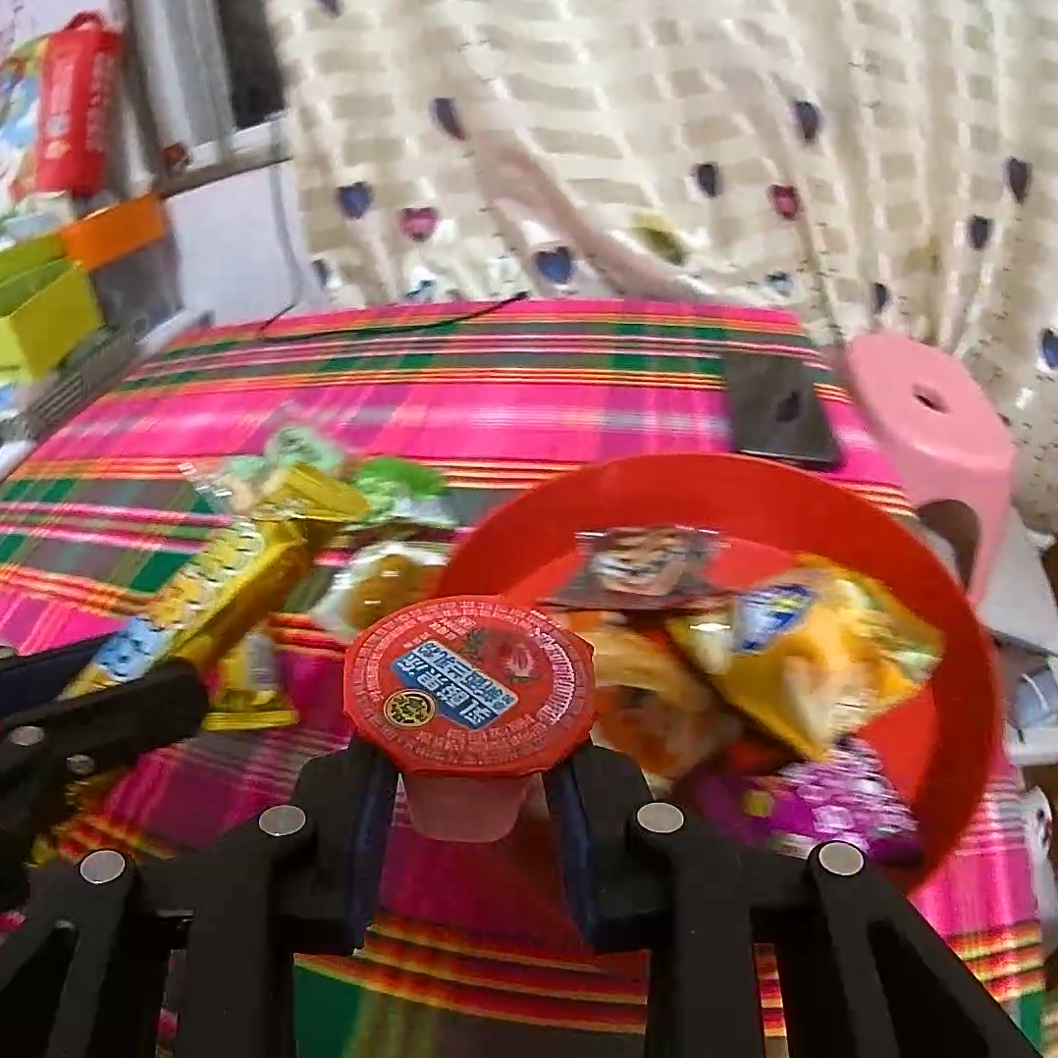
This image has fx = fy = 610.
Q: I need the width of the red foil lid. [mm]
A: 44
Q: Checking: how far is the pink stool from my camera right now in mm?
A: 433
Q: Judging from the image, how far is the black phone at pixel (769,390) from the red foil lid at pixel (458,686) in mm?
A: 399
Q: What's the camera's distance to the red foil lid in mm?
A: 103
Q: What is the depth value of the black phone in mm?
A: 399
